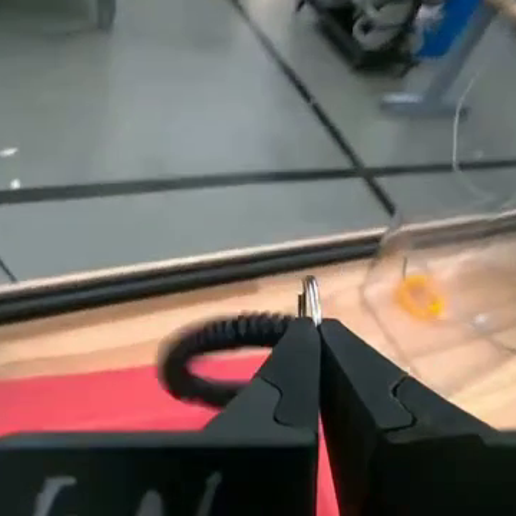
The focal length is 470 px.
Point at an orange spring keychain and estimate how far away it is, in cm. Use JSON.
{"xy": [420, 300], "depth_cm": 52.2}
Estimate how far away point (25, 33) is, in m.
2.137
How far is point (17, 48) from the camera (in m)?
2.048
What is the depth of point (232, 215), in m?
1.759
